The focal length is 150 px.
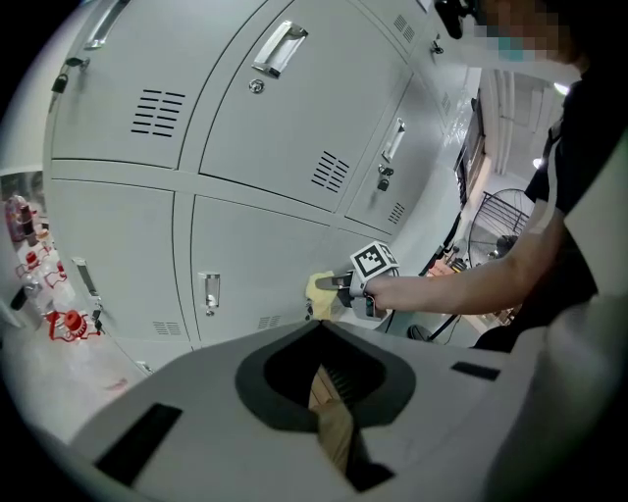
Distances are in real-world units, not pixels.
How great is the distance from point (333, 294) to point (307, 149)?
0.329m

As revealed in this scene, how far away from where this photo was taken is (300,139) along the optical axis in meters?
0.202

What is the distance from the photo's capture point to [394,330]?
106.4 centimetres

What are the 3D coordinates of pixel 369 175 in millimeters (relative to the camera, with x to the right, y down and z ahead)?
(118, -169, 303)

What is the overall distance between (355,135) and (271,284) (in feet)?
1.216

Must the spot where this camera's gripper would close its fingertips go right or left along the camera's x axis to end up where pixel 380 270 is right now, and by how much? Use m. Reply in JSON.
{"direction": "right", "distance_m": 0.118}

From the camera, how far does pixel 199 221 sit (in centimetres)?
19.5

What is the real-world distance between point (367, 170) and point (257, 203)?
0.240 metres

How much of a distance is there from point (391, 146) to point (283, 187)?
10.67 inches

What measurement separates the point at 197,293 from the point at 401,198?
591 mm

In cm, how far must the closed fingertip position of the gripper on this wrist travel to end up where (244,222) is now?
20.7

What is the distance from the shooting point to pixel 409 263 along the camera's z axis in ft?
2.022

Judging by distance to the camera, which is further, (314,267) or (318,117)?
(314,267)

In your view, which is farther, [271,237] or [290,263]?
[290,263]

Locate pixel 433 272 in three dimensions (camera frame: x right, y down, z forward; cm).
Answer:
(302.5, 57.9, 326.5)

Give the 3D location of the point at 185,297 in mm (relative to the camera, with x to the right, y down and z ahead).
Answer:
(-276, 101, 244)

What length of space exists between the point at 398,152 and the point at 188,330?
0.710 metres

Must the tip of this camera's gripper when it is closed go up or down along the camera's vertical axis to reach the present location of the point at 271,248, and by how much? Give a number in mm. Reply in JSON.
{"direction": "up", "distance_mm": 56}

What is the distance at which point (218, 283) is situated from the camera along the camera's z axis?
271 mm

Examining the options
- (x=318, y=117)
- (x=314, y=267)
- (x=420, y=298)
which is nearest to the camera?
(x=318, y=117)

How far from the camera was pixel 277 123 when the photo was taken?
0.568ft

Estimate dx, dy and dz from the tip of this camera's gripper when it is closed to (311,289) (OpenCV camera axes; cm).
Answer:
(-2.3, 5.4, 28.0)

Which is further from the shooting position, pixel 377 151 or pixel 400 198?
pixel 400 198

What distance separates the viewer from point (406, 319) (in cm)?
128.3

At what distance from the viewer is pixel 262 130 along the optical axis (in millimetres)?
171

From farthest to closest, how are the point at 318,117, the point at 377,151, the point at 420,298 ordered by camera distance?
1. the point at 377,151
2. the point at 420,298
3. the point at 318,117

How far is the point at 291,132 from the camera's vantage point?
0.190 m
